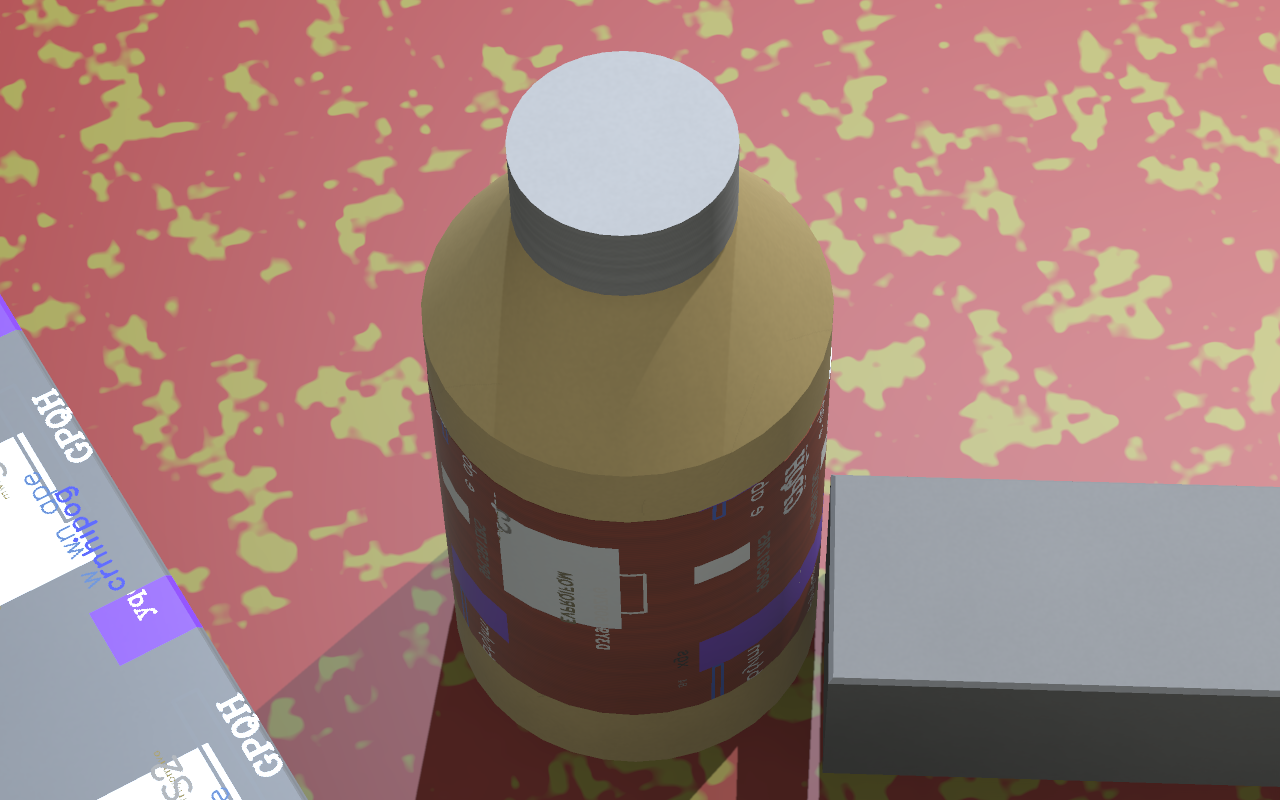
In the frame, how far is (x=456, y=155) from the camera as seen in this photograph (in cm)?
58.4

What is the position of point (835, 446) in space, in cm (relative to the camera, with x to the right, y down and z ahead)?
(3.1, 0.7, 55.0)

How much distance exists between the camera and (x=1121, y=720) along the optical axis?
498mm

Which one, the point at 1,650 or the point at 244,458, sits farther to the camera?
the point at 244,458

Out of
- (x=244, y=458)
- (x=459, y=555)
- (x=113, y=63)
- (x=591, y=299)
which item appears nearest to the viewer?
(x=591, y=299)

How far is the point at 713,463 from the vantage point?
0.453 m

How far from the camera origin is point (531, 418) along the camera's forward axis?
451 millimetres

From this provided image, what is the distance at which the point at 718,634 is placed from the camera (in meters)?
0.492

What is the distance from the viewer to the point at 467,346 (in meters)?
0.456

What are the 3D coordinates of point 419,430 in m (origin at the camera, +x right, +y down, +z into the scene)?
(-0.036, 0.005, 0.552)

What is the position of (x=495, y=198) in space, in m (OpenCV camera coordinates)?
(-0.019, -0.027, 0.460)

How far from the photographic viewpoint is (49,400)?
0.467 m

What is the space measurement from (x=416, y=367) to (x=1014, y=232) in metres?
0.103

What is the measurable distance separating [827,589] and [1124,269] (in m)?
0.090

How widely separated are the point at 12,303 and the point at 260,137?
0.171 ft

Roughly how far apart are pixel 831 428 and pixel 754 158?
2.22 inches

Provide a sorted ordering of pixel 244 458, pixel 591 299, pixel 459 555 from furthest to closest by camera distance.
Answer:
pixel 244 458
pixel 459 555
pixel 591 299

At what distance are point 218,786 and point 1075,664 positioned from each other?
0.431 feet

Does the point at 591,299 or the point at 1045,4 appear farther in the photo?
the point at 1045,4

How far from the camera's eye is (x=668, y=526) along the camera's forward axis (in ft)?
1.518

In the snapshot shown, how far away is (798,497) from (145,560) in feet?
0.302

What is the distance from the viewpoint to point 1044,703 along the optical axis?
0.495 m
